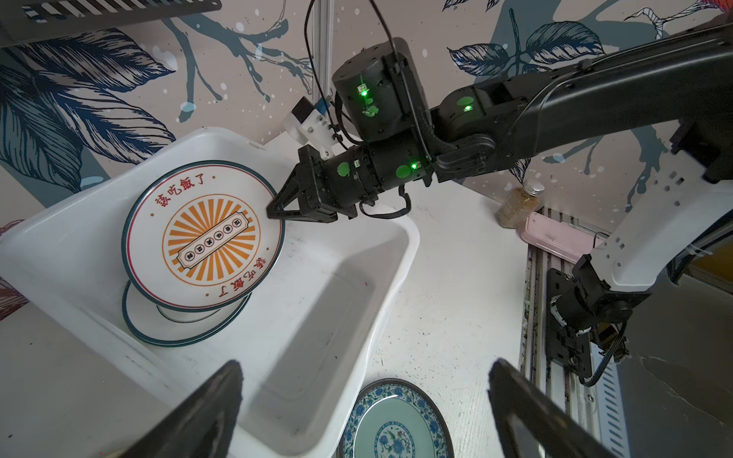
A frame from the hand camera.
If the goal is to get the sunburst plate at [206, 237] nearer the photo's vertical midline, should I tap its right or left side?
left
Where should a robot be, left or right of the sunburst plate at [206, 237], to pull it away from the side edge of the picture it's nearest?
right
